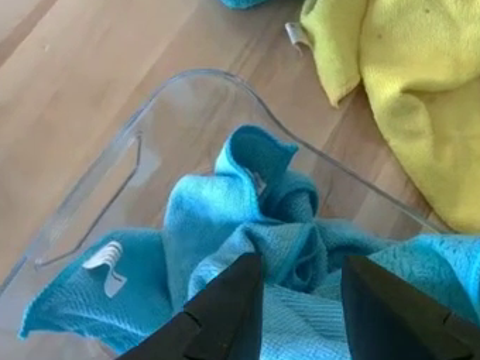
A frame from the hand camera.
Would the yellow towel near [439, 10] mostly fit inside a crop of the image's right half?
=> yes
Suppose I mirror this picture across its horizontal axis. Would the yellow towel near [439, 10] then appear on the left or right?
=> right
